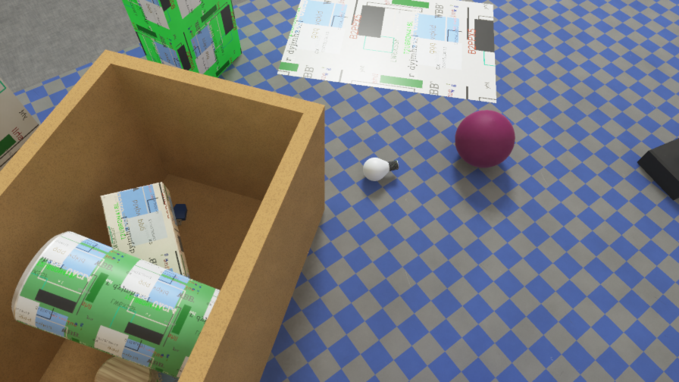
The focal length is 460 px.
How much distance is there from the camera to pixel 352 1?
710 mm

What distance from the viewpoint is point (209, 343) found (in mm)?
267

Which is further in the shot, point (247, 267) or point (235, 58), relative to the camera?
point (235, 58)

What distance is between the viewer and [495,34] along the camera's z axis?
0.678 metres

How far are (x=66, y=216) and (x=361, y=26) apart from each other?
1.562 ft

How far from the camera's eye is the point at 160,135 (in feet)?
1.509

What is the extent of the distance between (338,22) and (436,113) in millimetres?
217

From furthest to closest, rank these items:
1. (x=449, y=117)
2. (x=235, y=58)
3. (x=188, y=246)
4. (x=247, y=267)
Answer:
(x=235, y=58), (x=449, y=117), (x=188, y=246), (x=247, y=267)

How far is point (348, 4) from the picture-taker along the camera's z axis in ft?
2.312

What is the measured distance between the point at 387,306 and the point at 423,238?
0.088 m

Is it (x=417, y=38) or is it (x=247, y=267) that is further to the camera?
(x=417, y=38)

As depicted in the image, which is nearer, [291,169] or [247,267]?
[247,267]

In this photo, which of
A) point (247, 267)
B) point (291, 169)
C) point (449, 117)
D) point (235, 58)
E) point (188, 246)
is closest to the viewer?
point (247, 267)

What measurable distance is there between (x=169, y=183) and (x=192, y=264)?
0.108 meters

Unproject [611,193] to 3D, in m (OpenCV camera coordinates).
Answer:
(0.318, 0.003, 0.534)

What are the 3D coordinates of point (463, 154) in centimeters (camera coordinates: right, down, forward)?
(14.2, -4.2, 52.1)

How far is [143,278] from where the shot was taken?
31.0 cm

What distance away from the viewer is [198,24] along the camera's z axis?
0.535 m

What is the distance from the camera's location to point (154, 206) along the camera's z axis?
38.3 centimetres

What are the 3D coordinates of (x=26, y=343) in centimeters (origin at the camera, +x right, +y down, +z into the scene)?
(-26.0, 12.7, 37.9)

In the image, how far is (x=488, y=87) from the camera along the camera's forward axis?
61.9 centimetres

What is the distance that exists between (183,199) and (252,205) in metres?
0.079

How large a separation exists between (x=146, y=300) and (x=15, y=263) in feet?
0.413
